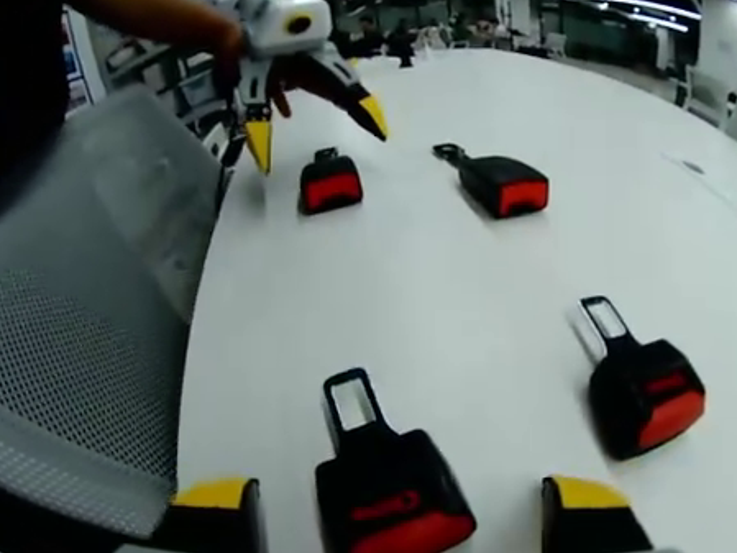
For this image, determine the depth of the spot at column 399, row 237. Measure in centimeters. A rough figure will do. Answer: 24 cm or so.
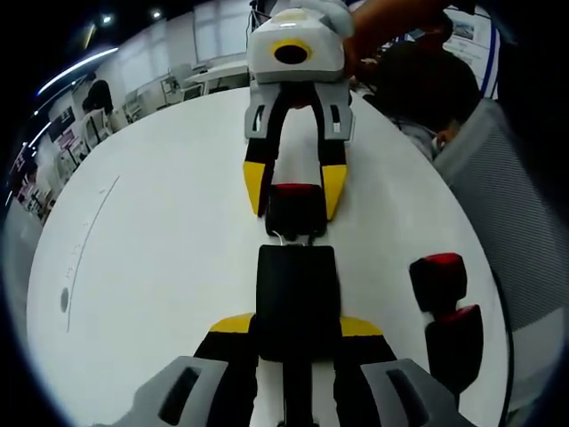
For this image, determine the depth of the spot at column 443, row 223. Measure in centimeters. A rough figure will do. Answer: 17 cm or so.
